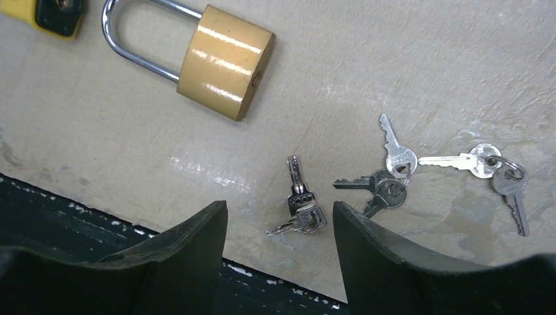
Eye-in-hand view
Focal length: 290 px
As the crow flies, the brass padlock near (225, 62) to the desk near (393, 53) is 98 millimetres.
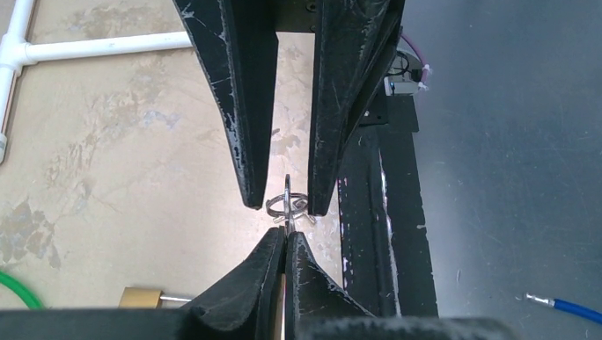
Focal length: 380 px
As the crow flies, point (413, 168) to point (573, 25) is 420 millimetres.
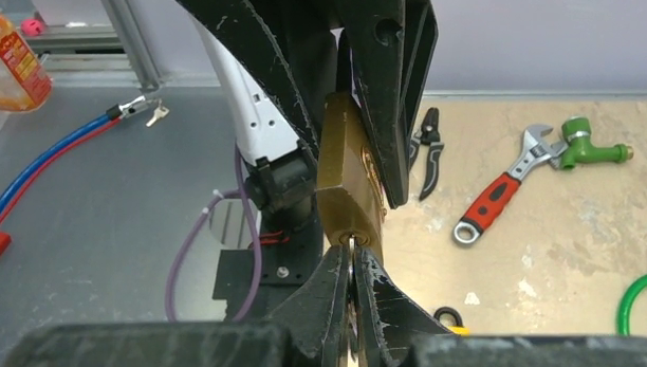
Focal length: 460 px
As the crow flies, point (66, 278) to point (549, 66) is 786 millimetres.
